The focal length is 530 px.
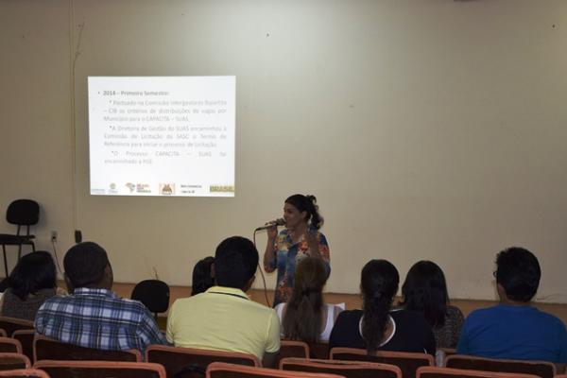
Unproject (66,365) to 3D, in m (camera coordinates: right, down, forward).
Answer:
(-0.70, 0.57, 1.72)

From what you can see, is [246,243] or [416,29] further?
[416,29]

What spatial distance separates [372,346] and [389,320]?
14 centimetres

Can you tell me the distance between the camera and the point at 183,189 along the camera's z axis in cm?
589

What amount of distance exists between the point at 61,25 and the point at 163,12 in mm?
1187

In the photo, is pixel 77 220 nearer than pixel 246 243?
No

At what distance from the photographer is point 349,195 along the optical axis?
226 inches

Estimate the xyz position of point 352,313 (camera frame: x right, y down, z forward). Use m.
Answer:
(0.29, 0.53, 2.27)

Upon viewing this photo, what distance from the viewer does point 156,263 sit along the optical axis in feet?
19.9

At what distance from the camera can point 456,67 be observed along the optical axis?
5.47 m

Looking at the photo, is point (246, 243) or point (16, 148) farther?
point (16, 148)

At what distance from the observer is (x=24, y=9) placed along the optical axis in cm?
603

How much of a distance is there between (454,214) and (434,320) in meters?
3.26

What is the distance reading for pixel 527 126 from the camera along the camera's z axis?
5.43m

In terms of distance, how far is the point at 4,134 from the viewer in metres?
6.19

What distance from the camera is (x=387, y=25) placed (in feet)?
18.1

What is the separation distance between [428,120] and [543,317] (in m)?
3.60

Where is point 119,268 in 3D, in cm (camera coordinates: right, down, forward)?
(-188, 91, 612)

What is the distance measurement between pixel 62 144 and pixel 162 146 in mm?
1218

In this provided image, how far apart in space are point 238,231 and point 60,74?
2686mm

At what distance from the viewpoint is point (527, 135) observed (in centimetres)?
545
